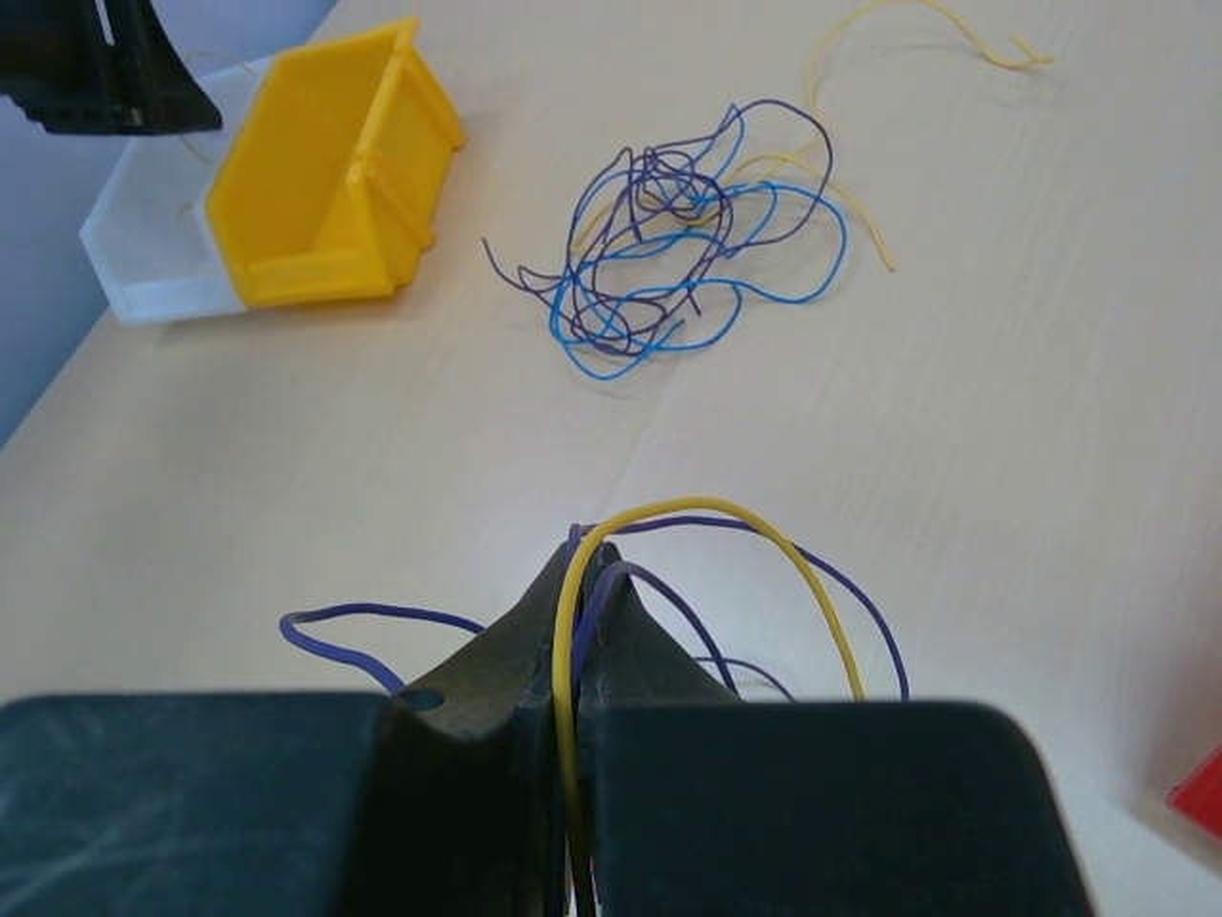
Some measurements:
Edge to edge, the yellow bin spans 6.7 inches.
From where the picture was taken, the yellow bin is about 21.5 inches away.
